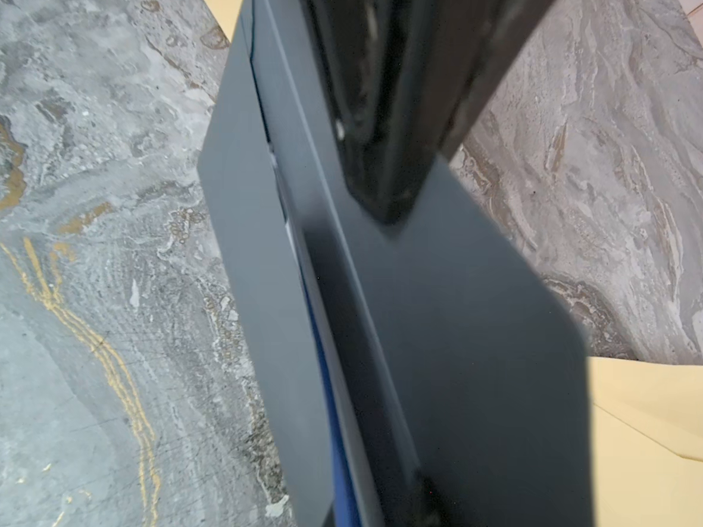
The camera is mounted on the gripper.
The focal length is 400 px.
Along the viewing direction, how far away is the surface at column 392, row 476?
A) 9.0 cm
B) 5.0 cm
A)
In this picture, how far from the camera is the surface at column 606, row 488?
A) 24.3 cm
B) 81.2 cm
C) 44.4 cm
A)
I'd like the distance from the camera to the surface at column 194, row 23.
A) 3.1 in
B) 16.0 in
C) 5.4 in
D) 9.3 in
D)
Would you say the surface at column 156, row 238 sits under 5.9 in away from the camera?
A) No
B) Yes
A)
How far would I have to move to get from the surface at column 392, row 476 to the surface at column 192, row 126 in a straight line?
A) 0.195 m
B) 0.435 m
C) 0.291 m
A)
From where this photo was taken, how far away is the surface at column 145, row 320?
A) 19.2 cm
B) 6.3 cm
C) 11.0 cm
A)
